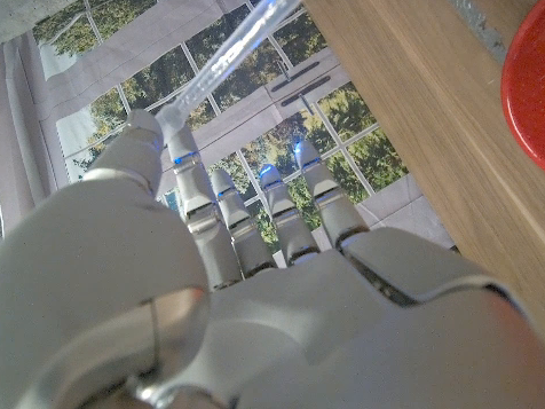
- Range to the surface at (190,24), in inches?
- 26.6 in.
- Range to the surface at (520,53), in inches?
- 9.0 in.
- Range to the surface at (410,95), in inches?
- 17.3 in.
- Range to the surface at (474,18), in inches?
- 11.8 in.
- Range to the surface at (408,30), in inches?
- 15.2 in.
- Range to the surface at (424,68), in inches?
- 15.4 in.
